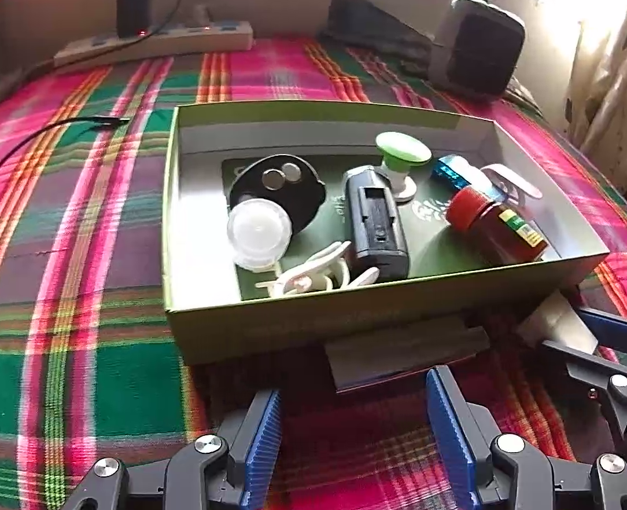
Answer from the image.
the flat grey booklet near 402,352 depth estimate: 135 millimetres
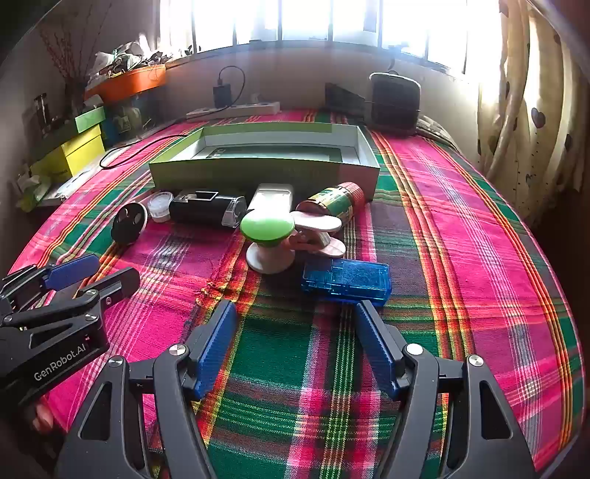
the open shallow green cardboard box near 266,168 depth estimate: 196 millimetres
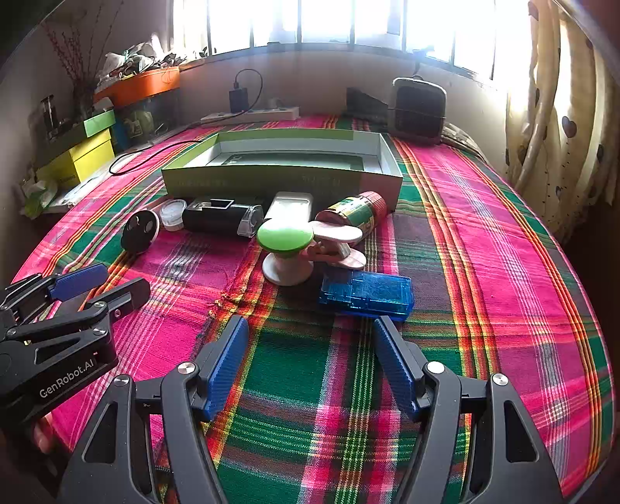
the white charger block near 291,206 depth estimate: 178 millimetres
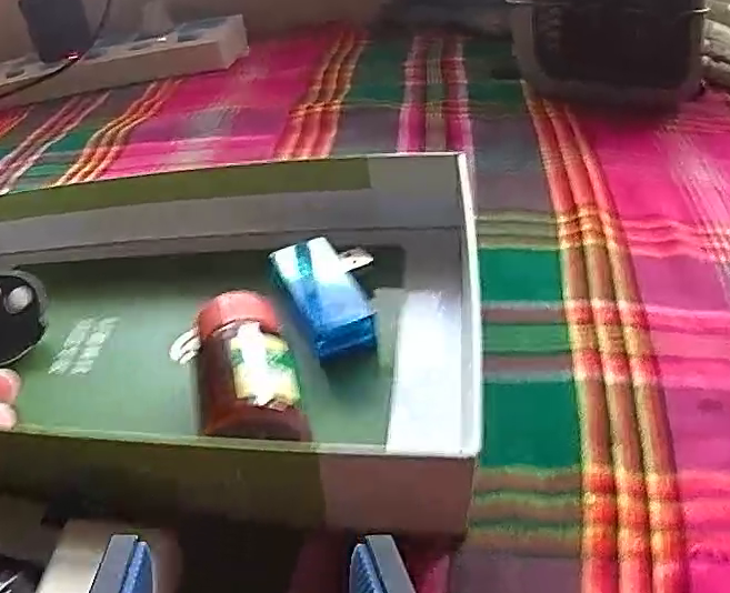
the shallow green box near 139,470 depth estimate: 168 millimetres
